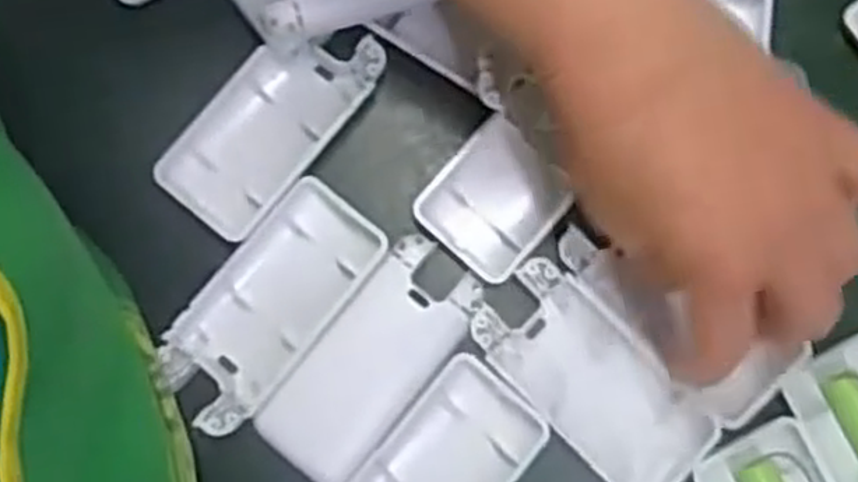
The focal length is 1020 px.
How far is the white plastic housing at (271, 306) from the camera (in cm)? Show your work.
Opposite edges: (365, 218), (192, 422)
Actual size ≈ 10.1 cm
Size in the image = √((365 − 192)² + (422 − 218)²) = 267 px
Distance = focal length × actual size / size in the image = 1020 × 10.1 / 267 = 38.6 cm
